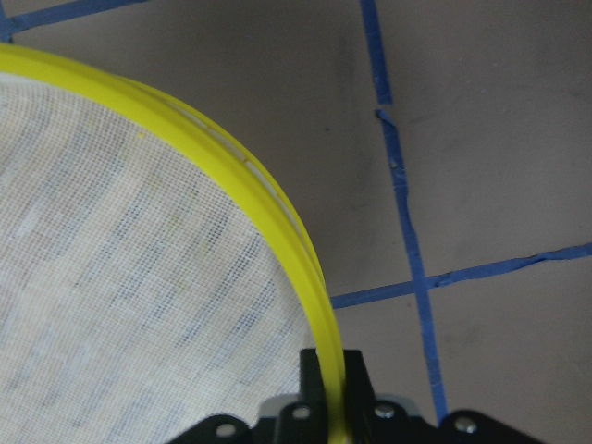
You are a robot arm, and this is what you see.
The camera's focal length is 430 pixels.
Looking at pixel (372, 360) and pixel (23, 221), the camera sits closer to pixel (23, 221).
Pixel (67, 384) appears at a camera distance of 164 millimetres.
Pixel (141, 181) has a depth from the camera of 145 millimetres.
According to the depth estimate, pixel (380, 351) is 331 millimetres from the camera.
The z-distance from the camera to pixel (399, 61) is 289 millimetres.
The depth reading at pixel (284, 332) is 156 millimetres.
